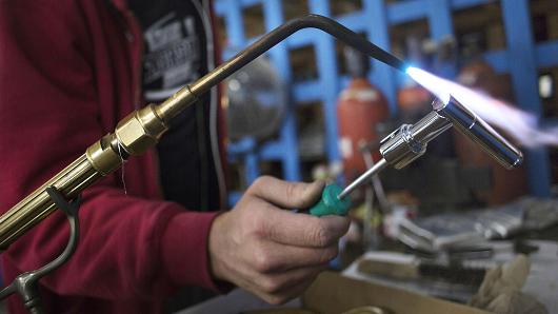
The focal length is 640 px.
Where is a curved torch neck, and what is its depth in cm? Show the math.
Location: (267, 44)
Edge pixels: (158, 108), (360, 36)
Size in the image = √((360 - 158)² + (108 - 36)²) = 214 px
Actual size ≈ 18.6 cm
Distance from the camera = focal length · actual size / size in the image = 640 · 18.6 / 214 = 55.6 cm
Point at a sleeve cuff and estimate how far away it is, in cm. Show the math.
Location: (190, 251)
Edge pixels: (181, 213), (198, 285)
Size in the image = √((198 - 181)² + (285 - 213)²) = 74 px
Actual size ≈ 8.2 cm
Distance from the camera = focal length · actual size / size in the image = 640 · 8.2 / 74 = 70.9 cm
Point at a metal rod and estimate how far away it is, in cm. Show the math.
Location: (363, 178)
Edge pixels: (338, 197), (386, 161)
Size in the image = √((386 - 338)² + (197 - 161)²) = 60 px
Actual size ≈ 6.0 cm
Distance from the camera = focal length · actual size / size in the image = 640 · 6.0 / 60 = 64.0 cm
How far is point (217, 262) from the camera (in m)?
0.712
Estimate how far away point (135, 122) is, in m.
0.555
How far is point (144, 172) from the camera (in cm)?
89.6
